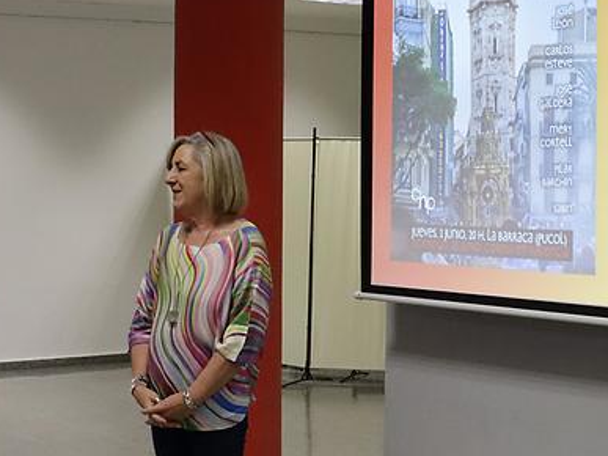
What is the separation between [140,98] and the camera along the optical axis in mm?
11677

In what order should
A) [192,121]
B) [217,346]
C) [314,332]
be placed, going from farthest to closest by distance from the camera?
1. [314,332]
2. [192,121]
3. [217,346]

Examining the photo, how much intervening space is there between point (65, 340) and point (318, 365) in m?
2.08

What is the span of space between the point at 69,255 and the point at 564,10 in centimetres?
774

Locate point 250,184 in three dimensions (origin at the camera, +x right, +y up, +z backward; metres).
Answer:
(-0.18, 0.15, -5.29)

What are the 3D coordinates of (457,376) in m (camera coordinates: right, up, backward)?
(0.46, -0.45, -4.59)

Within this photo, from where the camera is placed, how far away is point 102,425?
8709 millimetres

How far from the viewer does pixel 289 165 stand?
1099cm

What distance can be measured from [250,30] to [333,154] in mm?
5365

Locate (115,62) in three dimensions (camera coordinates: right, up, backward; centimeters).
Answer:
(-141, 124, -1155)

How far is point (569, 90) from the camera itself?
160 inches

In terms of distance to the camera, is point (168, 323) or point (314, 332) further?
point (314, 332)

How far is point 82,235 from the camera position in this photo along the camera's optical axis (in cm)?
1146

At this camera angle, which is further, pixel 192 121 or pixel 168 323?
pixel 192 121

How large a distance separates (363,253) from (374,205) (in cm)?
16

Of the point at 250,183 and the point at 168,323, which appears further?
the point at 250,183

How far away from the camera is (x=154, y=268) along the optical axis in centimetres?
442

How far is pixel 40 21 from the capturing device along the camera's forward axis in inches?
442

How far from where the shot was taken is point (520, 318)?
436 centimetres

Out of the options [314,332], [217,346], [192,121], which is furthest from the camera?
[314,332]

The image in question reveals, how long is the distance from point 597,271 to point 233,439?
3.70 feet

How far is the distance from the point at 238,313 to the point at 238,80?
1.28 m

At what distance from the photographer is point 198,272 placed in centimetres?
425
